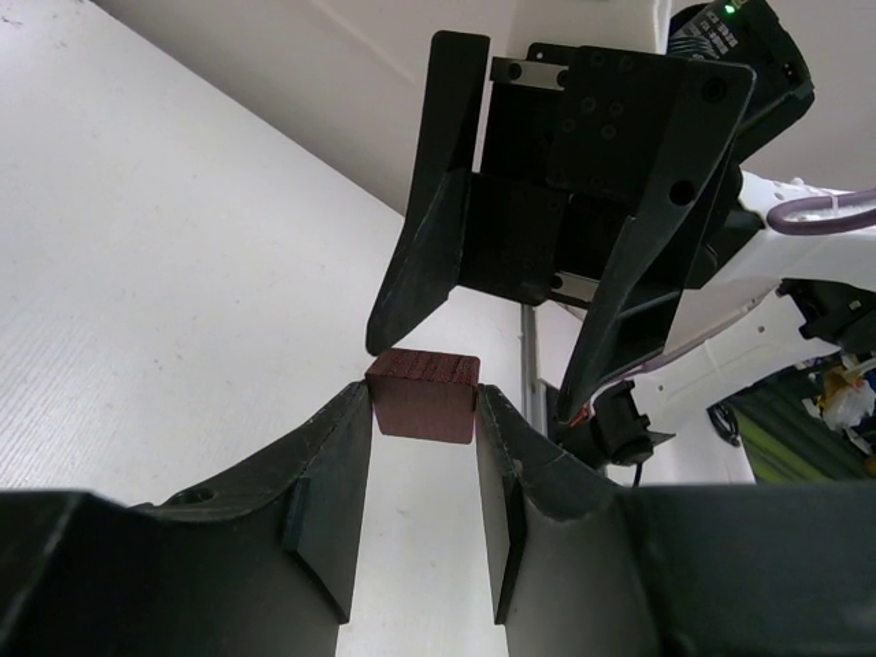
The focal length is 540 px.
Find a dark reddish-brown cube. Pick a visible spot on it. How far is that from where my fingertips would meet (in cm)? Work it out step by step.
Where the fingertips would meet: at (420, 394), depth: about 14.9 cm
Dark reddish-brown cube: at (424, 390), depth: about 14.1 cm
Forward = object depth - fingertip depth = 14.1 - 14.9 = -0.8 cm
Right of the fingertips: about 0.1 cm
Down from the fingertips: about -0.2 cm
Total distance = sqrt(forward^2 + right^2 + down^2) = sqrt((-0.8)^2 + 0.1^2 + (-0.2)^2) = 0.8 cm
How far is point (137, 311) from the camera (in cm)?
43.6
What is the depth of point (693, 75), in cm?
16.5
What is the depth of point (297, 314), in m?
0.55
